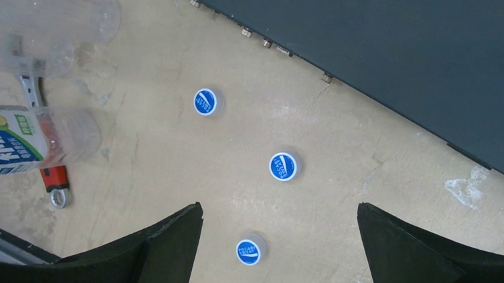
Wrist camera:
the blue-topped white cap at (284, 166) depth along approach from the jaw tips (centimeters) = 11.1
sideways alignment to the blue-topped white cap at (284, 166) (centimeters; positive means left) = -0.4
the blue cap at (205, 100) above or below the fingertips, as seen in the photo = above
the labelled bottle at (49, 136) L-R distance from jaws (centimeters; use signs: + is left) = 26.0
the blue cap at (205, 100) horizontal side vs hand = left
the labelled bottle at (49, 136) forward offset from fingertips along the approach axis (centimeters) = 16.0
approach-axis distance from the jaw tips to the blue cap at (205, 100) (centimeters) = 17.4
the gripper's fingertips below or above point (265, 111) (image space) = below
